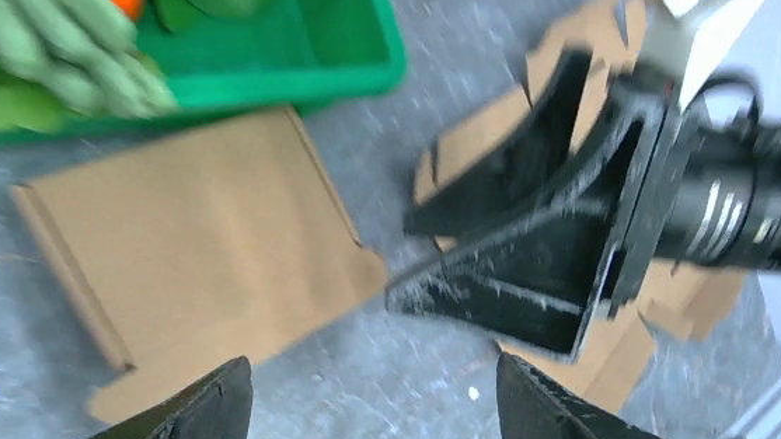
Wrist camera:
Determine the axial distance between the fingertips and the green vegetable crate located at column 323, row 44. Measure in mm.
224 millimeters

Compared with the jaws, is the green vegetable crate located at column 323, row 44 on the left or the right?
left

